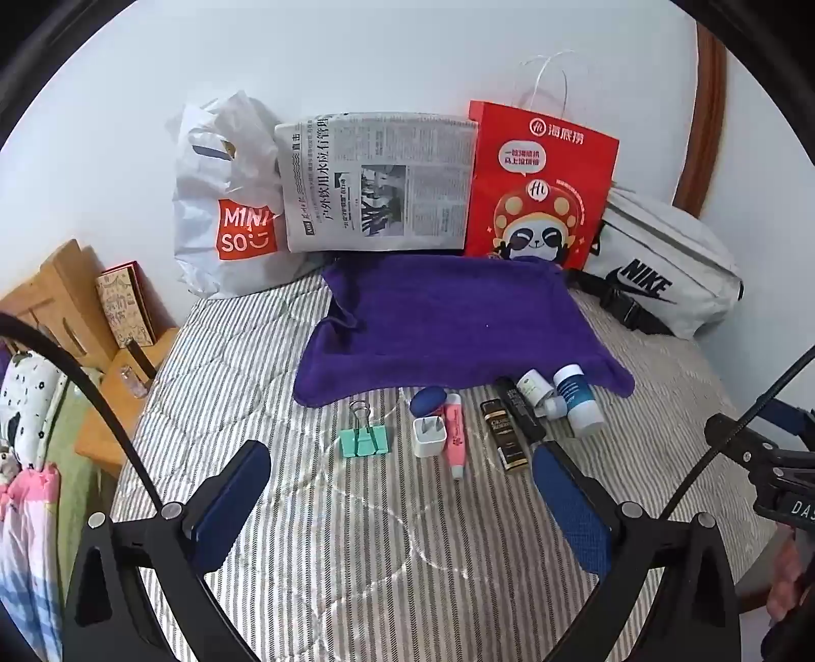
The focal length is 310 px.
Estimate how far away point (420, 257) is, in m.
0.45
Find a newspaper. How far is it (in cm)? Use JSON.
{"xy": [366, 180], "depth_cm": 37.5}
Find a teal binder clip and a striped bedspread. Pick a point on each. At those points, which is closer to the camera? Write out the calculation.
Teal binder clip: at (363, 440), depth ≈ 27.1 cm
Striped bedspread: at (369, 559), depth ≈ 20.7 cm
Compare the depths: 20.7 < 27.1
Closer to the camera: striped bedspread
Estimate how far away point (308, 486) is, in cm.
25.1
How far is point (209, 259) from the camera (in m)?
0.37
